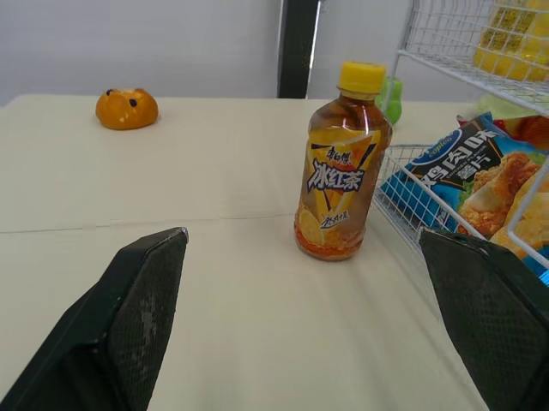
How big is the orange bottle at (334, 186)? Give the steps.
Physical size ~ 15.3 cm
Opposite edges: (315, 256), (369, 63)
Size in pixels = sqrt((369 - 315)**2 + (256 - 63)**2) = 200 px
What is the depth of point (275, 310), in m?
0.242
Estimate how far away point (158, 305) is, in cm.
7.8
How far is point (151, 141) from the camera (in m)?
0.459
